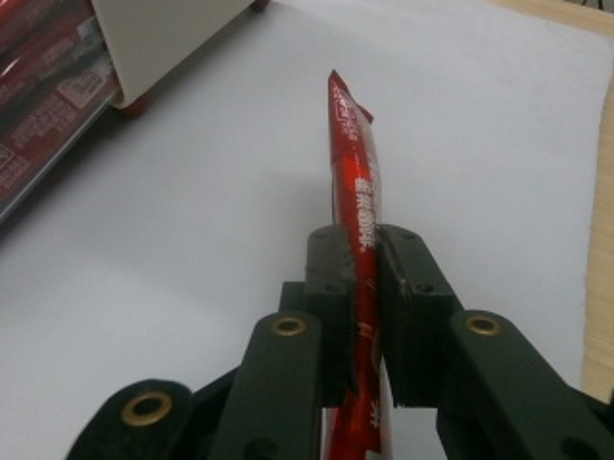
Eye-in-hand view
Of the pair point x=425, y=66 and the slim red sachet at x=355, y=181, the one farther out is point x=425, y=66.
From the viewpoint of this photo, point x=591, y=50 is 0.266 metres away.
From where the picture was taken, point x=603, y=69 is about 0.253 metres away.
